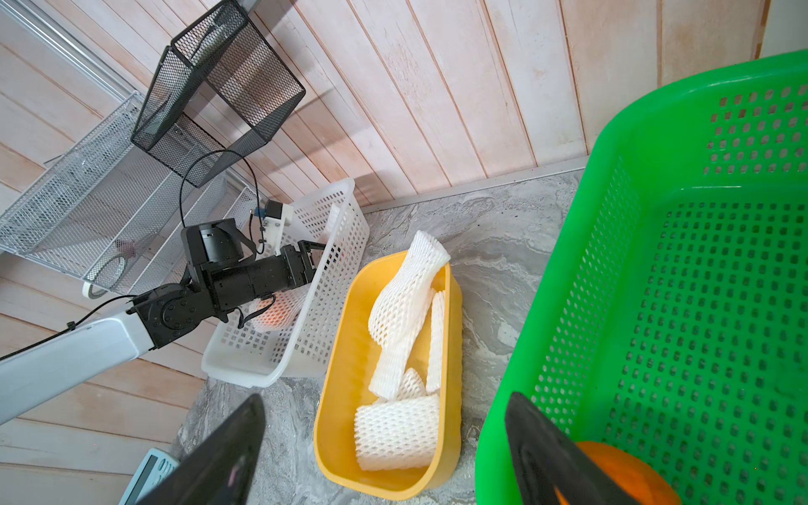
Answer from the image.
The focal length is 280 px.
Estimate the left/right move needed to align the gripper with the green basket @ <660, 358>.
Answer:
right: 21.5 centimetres
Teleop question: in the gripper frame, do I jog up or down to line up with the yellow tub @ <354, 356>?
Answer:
down
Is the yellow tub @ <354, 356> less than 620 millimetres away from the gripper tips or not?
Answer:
yes
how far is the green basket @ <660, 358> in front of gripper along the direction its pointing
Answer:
10.3 centimetres
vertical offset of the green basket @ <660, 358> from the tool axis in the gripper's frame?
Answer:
down: 8.4 centimetres
